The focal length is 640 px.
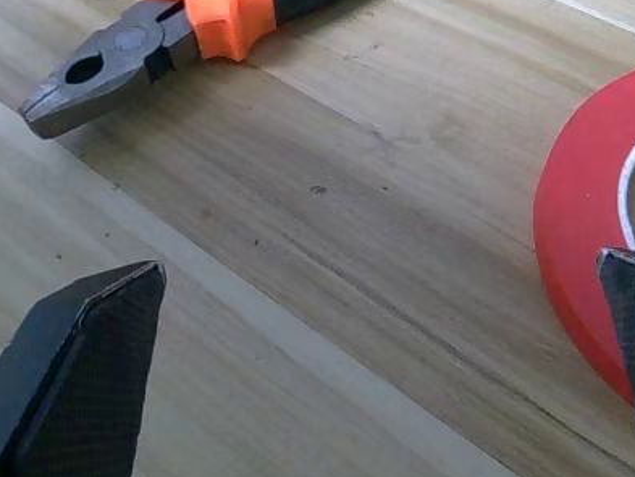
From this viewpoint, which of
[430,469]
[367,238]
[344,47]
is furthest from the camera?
[344,47]

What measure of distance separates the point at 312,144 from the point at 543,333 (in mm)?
80

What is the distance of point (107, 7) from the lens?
0.22 meters

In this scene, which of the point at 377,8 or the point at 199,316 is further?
the point at 377,8

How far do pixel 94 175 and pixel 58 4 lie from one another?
8.0 centimetres

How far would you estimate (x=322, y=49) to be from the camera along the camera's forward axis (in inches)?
7.80

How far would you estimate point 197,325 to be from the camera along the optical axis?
6.05 inches

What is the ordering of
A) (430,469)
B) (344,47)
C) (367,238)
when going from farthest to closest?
(344,47), (367,238), (430,469)

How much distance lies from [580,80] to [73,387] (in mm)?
168

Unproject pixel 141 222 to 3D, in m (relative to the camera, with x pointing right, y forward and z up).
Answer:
(-0.047, 0.170, 0.004)

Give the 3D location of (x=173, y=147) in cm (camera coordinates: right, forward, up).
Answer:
(-4.1, 18.2, 2.6)

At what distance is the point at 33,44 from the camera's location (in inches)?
8.26

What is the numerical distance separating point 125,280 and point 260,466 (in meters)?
0.07

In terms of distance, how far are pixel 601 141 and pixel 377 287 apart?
7.2 centimetres

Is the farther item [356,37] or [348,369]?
[356,37]

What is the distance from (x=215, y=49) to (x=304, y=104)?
3.5 centimetres

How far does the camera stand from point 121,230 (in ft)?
0.56

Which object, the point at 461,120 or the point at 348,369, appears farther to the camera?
the point at 461,120

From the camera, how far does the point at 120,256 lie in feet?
0.55

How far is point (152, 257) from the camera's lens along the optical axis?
0.540ft

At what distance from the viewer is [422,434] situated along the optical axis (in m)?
0.14

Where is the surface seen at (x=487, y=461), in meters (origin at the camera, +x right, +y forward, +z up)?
(0.036, 0.133, -0.047)

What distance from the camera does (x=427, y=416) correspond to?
139 millimetres
